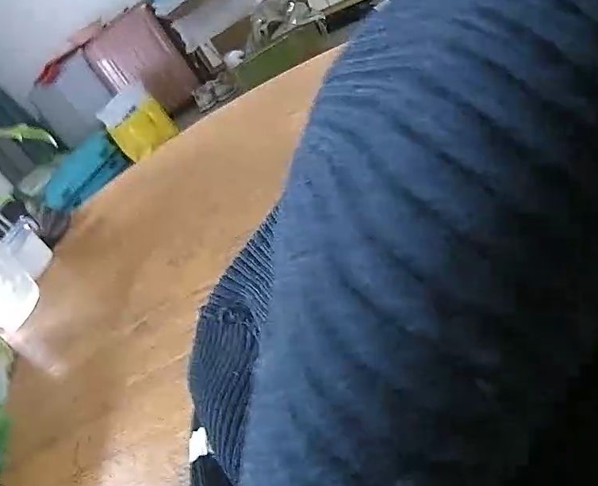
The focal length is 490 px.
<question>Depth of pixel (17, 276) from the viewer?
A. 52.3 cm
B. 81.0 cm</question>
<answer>A</answer>
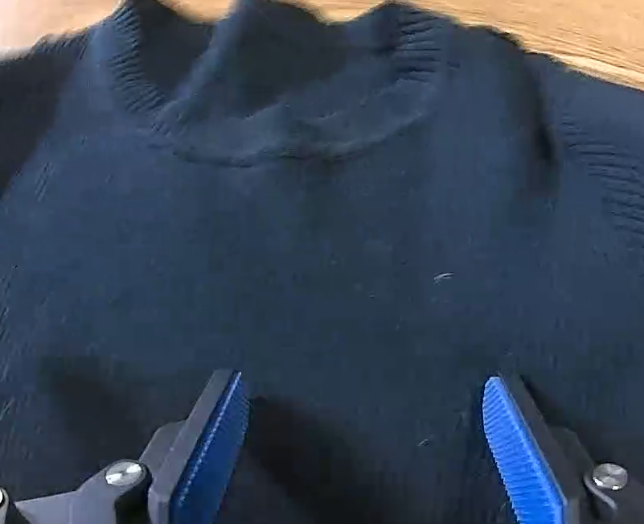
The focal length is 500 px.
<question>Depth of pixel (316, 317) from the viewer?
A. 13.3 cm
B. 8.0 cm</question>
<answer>A</answer>
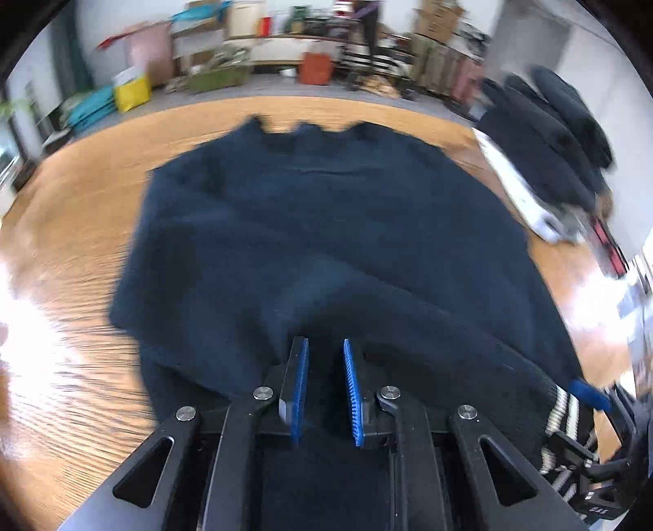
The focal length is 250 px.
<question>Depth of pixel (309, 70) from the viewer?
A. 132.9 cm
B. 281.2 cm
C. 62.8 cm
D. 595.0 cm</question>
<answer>A</answer>
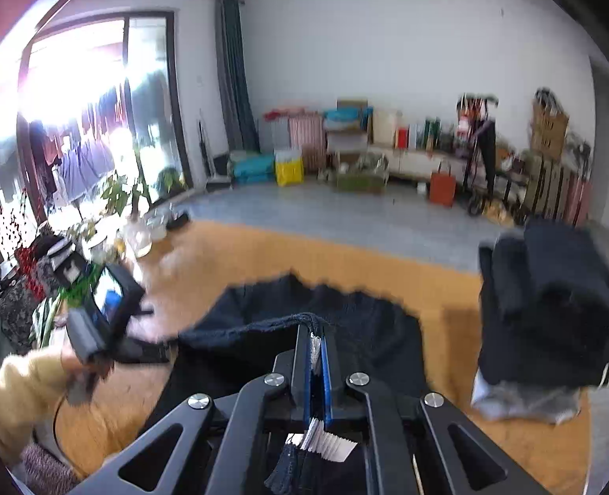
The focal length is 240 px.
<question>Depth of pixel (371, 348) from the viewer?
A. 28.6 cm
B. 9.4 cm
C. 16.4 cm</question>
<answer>A</answer>
